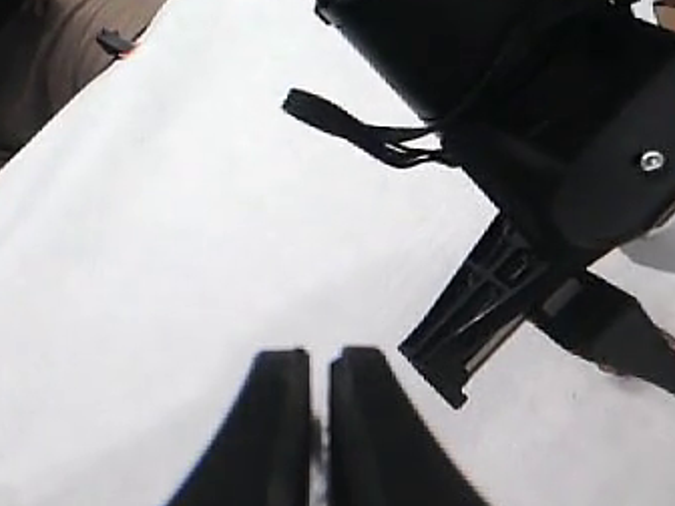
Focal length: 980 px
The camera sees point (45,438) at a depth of 57.1 cm.
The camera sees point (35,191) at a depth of 73.0 cm.
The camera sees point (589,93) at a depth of 25.0 cm.
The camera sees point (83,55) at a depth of 115.3 cm.
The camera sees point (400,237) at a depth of 54.2 cm.
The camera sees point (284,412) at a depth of 9.5 cm.
